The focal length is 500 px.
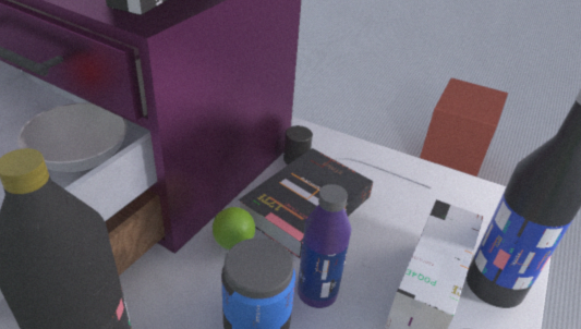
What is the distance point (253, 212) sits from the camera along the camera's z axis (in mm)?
710

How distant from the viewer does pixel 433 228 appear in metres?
0.620

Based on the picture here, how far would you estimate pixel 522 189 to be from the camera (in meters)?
0.546

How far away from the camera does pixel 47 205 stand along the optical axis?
1.119 feet

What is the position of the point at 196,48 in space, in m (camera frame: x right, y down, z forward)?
(-0.104, -0.128, 0.546)

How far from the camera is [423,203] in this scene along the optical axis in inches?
31.02

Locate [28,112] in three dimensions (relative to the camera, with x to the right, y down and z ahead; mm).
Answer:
(-380, -75, 707)

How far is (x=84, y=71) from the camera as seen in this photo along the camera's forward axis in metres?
0.540

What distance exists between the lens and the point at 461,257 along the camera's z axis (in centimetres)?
58.5

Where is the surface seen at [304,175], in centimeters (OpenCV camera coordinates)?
(2.1, 1.8, 76.8)

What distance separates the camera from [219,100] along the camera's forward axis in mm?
626

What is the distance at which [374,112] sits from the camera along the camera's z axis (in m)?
2.443
